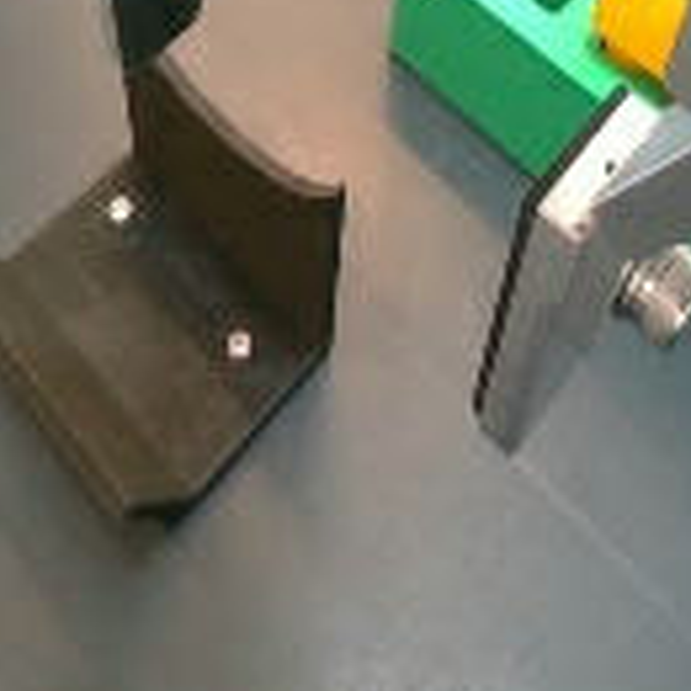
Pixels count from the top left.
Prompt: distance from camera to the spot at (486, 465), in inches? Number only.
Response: 12.9

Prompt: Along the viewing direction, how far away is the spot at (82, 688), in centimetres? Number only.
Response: 27.6

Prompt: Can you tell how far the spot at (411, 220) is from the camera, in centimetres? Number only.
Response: 37.9

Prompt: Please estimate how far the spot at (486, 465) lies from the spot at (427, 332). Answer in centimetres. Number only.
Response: 5.0

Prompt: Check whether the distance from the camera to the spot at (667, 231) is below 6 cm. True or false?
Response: False

